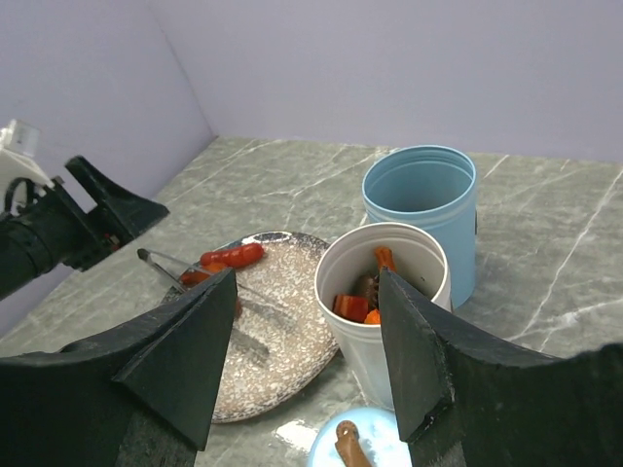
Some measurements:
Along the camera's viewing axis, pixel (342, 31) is 0.59 meters out.
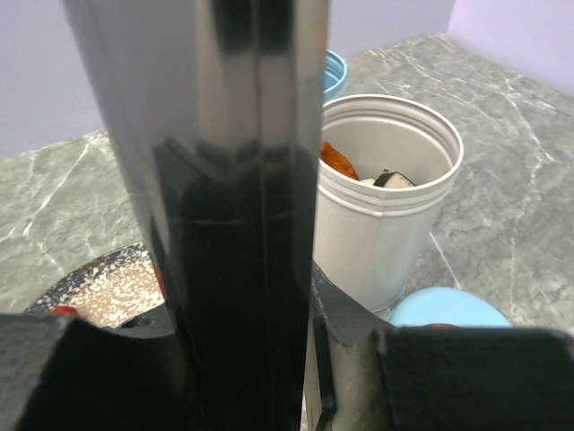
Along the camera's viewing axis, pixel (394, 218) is 0.21 meters out.
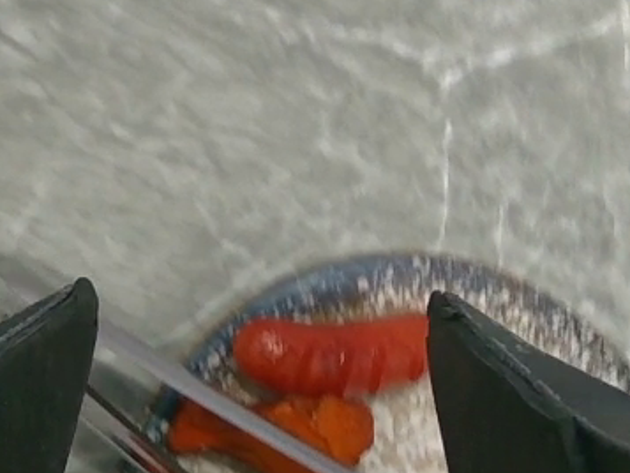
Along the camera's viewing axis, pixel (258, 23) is 0.33 meters out.
